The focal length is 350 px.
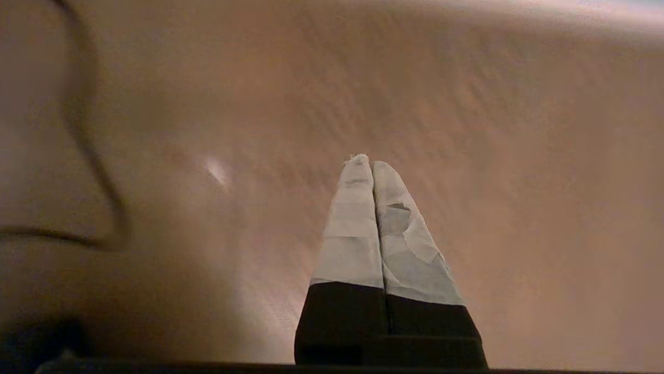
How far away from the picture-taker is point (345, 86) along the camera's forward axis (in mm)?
548

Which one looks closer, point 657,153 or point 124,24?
point 124,24

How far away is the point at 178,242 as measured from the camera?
54.7 cm

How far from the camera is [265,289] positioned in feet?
1.886

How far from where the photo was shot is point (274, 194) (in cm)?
55.7

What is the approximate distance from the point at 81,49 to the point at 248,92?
0.239 meters

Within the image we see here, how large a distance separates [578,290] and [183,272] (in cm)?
73.3

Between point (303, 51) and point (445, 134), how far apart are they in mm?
270

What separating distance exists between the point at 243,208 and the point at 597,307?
714mm

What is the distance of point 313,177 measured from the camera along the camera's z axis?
1.842ft

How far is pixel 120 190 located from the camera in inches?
20.68

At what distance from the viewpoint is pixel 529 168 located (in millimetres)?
611

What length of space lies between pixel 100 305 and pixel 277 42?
1.631 feet

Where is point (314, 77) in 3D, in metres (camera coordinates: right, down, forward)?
(-0.027, -0.171, 0.540)

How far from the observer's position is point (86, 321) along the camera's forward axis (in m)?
0.543

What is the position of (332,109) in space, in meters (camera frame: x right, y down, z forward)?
(0.001, -0.123, 0.551)

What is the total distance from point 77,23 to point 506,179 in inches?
28.25

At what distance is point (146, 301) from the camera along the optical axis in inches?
21.72

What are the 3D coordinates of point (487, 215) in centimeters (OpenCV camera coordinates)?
(28.0, 5.2, 61.2)
